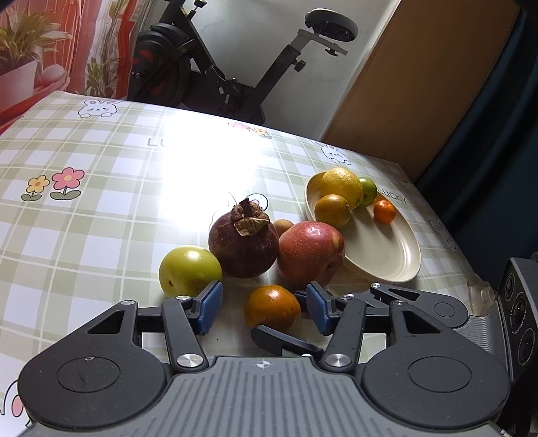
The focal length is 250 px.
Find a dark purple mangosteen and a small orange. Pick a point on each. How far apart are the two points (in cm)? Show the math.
Dark purple mangosteen: pixel (244, 247), depth ~ 19.0 cm
Small orange: pixel (272, 307), depth ~ 16.9 cm
Offset in the image plane ~ 4.5 cm
Depth offset = 19.0 - 16.9 = 2.1 cm
Total distance = sqrt(offset in the image plane**2 + depth offset**2) = sqrt(4.5**2 + 2.1**2) = 5.0 cm
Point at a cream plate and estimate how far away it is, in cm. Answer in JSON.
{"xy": [380, 255], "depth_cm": 31.0}
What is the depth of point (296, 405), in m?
0.046
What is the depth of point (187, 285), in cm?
15.8
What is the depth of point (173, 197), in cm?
25.6
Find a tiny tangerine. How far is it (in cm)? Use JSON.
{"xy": [384, 212], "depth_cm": 34.9}
